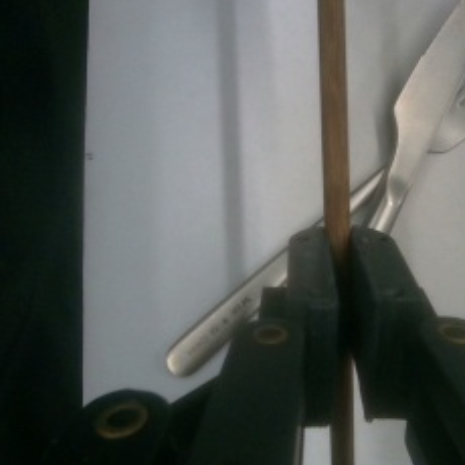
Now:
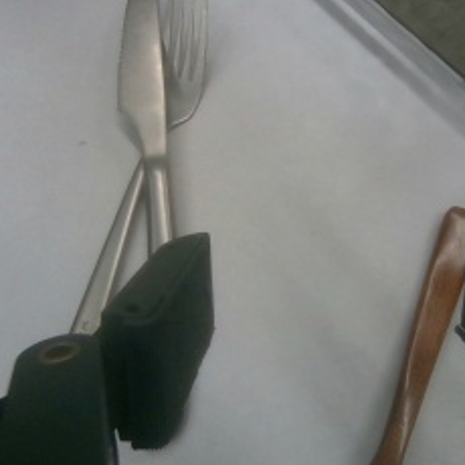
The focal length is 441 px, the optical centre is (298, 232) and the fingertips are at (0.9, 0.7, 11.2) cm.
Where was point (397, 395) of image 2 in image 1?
out of view
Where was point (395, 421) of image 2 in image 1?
out of view
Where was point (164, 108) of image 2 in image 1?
[433, 131]
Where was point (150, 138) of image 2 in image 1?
[404, 156]
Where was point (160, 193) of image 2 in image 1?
[383, 218]
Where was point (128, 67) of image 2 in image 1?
[426, 67]
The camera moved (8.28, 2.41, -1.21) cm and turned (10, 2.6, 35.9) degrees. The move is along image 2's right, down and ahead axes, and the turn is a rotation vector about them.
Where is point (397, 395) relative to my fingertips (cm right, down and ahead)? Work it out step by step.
In image 1: out of view, so can't triangulate
Depth ≈ 15.7 cm
Right of the camera = (x − centre x) × depth / focal length = (397 − 298) × 15.7 / 441 = 3.5 cm
Down from the camera = (y − centre y) × depth / focal length = (395 − 232) × 15.7 / 441 = 5.8 cm
Offset = (right, down, depth) − fingertips = (3.5, 5.8, 15.7) − (0.9, 0.7, 11.2) = (2.6, 5.1, 4.5) cm
Between the fingers? no
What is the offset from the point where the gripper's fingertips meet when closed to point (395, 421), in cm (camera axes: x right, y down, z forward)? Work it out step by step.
In image 1: out of view, so can't triangulate
Depth ≈ 15.2 cm
Right of the camera = (x − centre x) × depth / focal length = (395 − 298) × 15.2 / 441 = 3.3 cm
Down from the camera = (y − centre y) × depth / focal length = (421 − 232) × 15.2 / 441 = 6.5 cm
Offset = (right, down, depth) − fingertips = (3.3, 6.5, 15.2) − (0.9, 0.7, 11.2) = (2.4, 5.8, 4.0) cm
Between the fingers? no
